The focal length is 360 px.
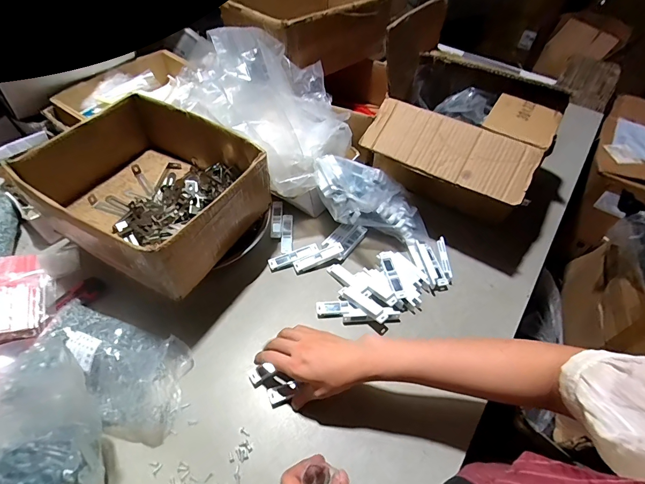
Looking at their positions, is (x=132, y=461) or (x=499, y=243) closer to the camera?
(x=132, y=461)

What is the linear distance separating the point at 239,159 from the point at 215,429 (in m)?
0.415

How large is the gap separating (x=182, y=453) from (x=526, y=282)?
0.610 meters

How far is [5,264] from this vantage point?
607 millimetres

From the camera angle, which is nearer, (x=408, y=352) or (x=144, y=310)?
(x=408, y=352)

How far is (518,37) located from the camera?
1906mm

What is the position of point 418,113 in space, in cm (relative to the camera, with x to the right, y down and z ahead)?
(17.1, -22.9, 64.4)

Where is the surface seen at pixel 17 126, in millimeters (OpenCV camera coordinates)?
(-657, -250, 781)

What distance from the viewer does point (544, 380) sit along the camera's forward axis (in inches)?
14.94

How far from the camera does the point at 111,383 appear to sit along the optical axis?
0.499 m

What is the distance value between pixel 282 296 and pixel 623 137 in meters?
1.092

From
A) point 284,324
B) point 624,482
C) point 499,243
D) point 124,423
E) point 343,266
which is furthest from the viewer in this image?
point 499,243

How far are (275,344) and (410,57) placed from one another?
22.76 inches

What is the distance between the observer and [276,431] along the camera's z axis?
0.490 m

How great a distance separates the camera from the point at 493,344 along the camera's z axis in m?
0.423

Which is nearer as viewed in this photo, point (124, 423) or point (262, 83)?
point (124, 423)

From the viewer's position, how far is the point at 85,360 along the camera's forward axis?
470mm

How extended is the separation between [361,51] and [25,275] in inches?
32.07

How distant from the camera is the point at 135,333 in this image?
54.8cm

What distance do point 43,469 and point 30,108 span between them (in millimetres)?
682

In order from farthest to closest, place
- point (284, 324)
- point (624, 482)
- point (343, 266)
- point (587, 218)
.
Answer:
point (587, 218), point (343, 266), point (284, 324), point (624, 482)

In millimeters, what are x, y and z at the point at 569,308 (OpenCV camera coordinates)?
(681, 184, 998)

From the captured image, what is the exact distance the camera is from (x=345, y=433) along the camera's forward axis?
0.493 m
